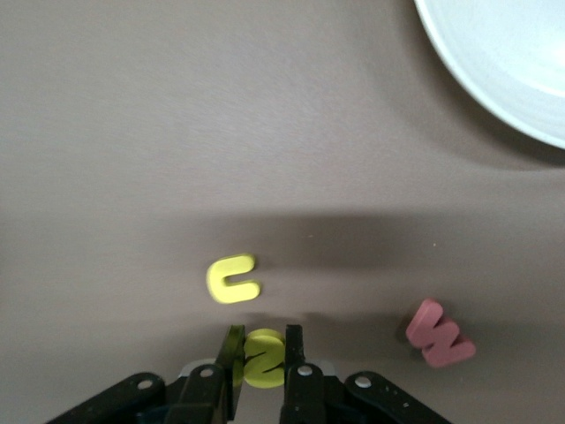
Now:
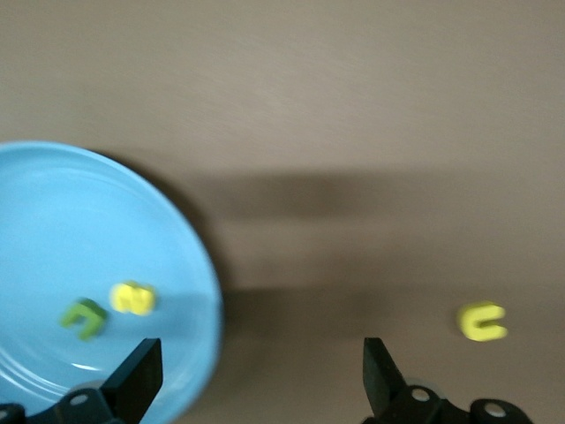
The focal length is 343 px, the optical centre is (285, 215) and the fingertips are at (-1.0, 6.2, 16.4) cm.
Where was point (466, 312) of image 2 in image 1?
[214, 266]
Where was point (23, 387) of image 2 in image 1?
out of view
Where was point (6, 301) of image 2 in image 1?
out of view
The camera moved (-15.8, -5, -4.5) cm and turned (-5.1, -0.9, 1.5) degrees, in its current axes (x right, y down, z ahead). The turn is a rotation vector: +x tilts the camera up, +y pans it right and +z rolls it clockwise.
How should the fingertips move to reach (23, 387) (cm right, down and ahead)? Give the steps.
In image 1: out of view, so can't triangulate
Depth ~ 23.3 cm
Right of the camera = (x - centre x) * depth / focal length = (23 - 285) * 23.3 / 343 = -17.8 cm
Down from the camera = (y - centre y) * depth / focal length = (387 - 215) * 23.3 / 343 = 11.7 cm
Offset = (right, down, depth) - fingertips = (-17.8, 11.7, 23.3) - (-1.0, 6.2, 16.4) = (-16.8, 5.5, 6.9) cm
Between the fingers? no
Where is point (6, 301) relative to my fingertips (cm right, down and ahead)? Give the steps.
In image 1: out of view, so can't triangulate
Depth ~ 22.6 cm
Right of the camera ~ -18.6 cm
Down from the camera ~ 5.7 cm
Offset = (right, down, depth) - fingertips = (-18.6, 5.7, 22.6) - (-1.0, 6.2, 16.4) = (-17.6, -0.5, 6.2) cm
Between the fingers? no
